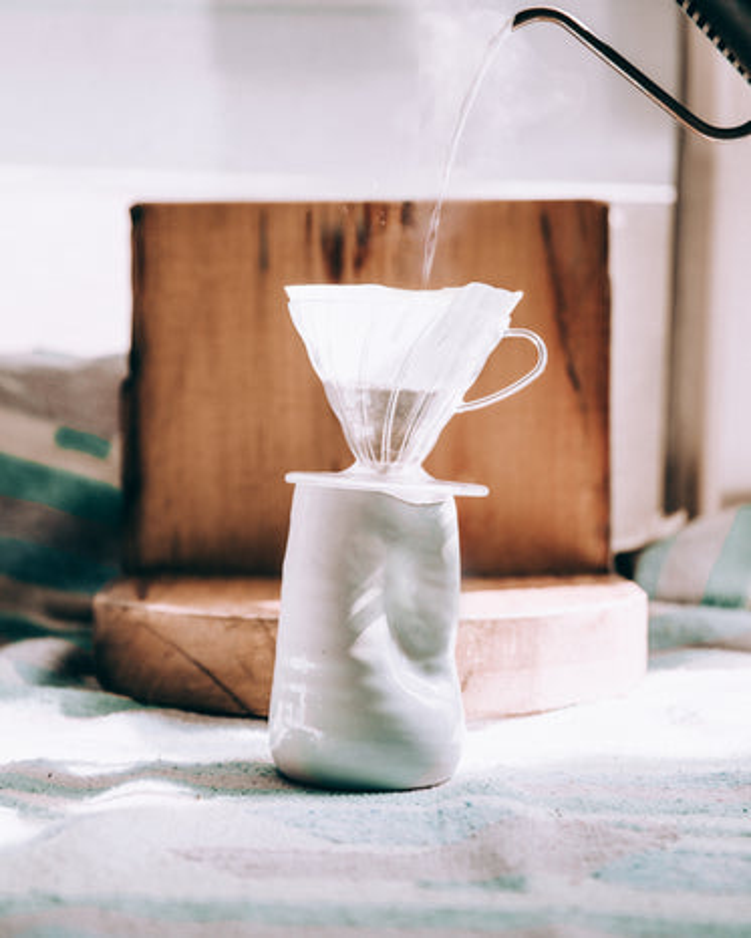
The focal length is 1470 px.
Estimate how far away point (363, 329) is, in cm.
73.1
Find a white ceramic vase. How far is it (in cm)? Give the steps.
Pixel: (367, 641)
Endpoints: (367, 786), (371, 492)
Size in the image = sqrt((371 - 367)^2 + (786 - 492)^2) = 294 px
Actual size: about 14.5 cm
Distance from the camera = focal length * actual size / size in the image = 1470 * 14.5 / 294 = 72.5 cm
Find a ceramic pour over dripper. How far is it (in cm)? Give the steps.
Pixel: (401, 371)
Endpoints: (329, 484), (468, 284)
Size in the image = sqrt((468 - 329)^2 + (484 - 284)^2) = 244 px
Actual size: about 12.2 cm
Distance from the camera = focal length * actual size / size in the image = 1470 * 12.2 / 244 = 73.5 cm
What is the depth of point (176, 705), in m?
0.868
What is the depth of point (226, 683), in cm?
85.3
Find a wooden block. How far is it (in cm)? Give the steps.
Pixel: (490, 641)
Endpoints: (95, 641), (643, 641)
Size in the image = 643 - 95 = 548 px
Actual size: about 32.2 cm
Distance from the camera = focal length * actual size / size in the image = 1470 * 32.2 / 548 = 86.4 cm
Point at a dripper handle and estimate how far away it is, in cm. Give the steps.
Pixel: (516, 383)
Endpoints: (466, 411), (542, 341)
Size in the image = sqrt((542 - 466)^2 + (411 - 341)^2) = 103 px
Actual size: about 5.4 cm
Distance from the camera = focal length * actual size / size in the image = 1470 * 5.4 / 103 = 77.1 cm
